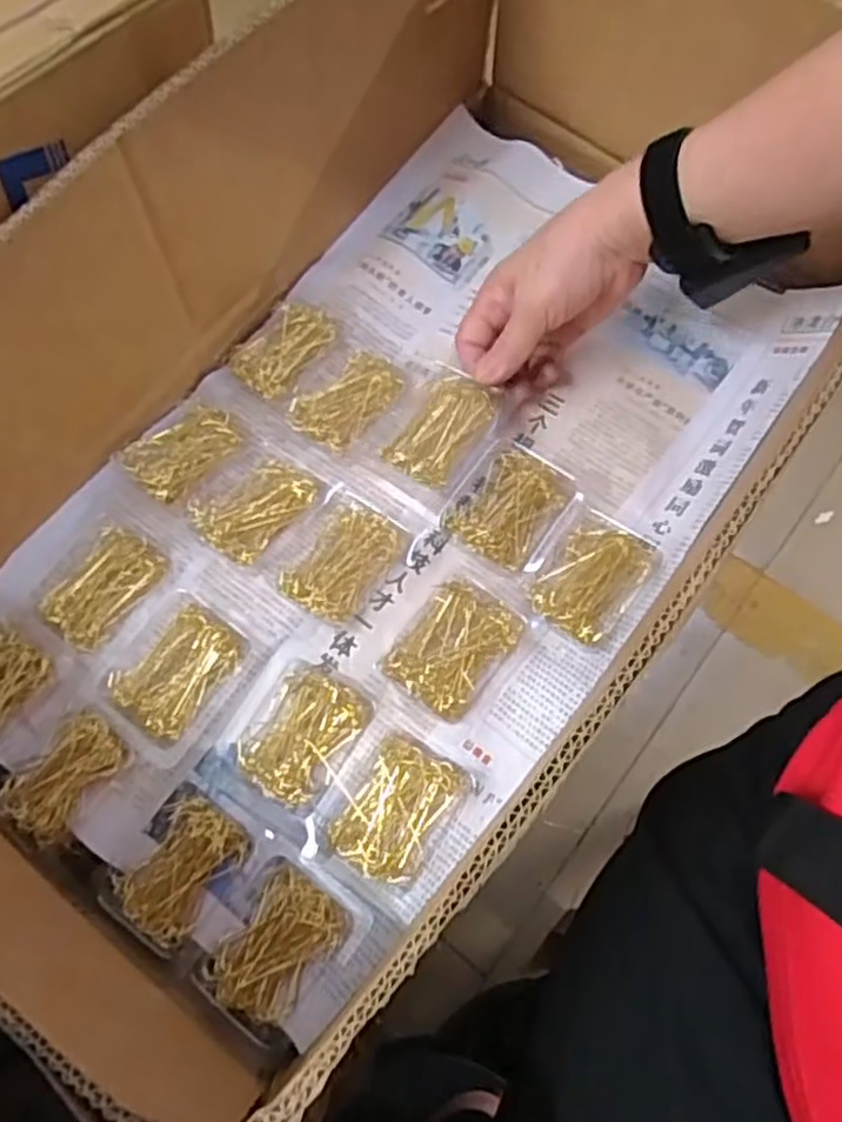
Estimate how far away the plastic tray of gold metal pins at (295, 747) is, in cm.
44.6
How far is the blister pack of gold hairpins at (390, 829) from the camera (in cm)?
43.2
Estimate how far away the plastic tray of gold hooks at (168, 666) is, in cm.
44.9
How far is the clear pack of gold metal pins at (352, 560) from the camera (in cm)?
47.2
